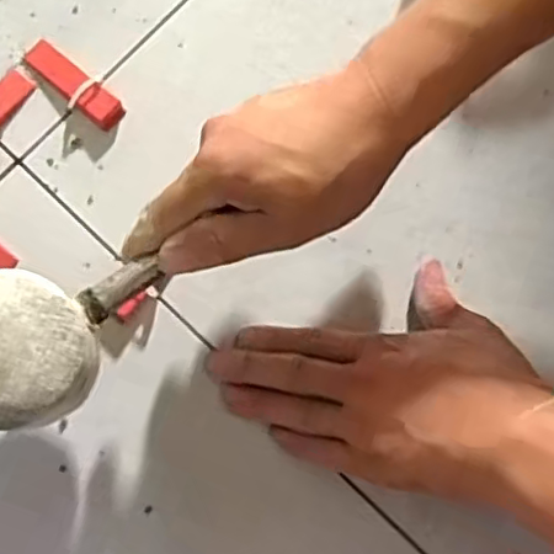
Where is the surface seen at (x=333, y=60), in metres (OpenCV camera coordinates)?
(0.036, -0.140, 0.480)

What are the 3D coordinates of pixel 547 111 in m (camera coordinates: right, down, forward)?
(0.176, -0.110, 0.505)

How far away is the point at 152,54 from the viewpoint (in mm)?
468

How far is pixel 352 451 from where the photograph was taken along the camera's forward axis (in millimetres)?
415

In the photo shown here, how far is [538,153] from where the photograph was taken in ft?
1.621

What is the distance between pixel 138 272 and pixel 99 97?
0.149 meters

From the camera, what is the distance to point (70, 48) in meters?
0.460

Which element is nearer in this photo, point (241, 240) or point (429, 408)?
point (241, 240)

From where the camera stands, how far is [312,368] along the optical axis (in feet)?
1.411

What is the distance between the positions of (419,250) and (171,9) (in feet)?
0.730

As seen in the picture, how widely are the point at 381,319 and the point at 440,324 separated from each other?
4.5 centimetres

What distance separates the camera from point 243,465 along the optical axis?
45.8 cm

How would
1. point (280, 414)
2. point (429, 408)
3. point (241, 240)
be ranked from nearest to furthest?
point (241, 240)
point (429, 408)
point (280, 414)

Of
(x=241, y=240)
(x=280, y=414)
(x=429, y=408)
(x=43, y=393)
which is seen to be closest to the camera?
(x=43, y=393)

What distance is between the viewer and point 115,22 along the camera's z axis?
1.529ft

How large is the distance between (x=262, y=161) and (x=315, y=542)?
24.2cm

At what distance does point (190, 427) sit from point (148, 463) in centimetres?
3.2

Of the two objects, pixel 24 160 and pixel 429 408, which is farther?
pixel 24 160

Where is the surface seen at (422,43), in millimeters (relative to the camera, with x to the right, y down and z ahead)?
(62, -100, 321)

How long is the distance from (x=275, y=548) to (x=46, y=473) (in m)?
0.140

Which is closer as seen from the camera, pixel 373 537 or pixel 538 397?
pixel 538 397

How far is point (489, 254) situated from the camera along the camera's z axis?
1.582 ft

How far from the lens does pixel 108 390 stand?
450 mm
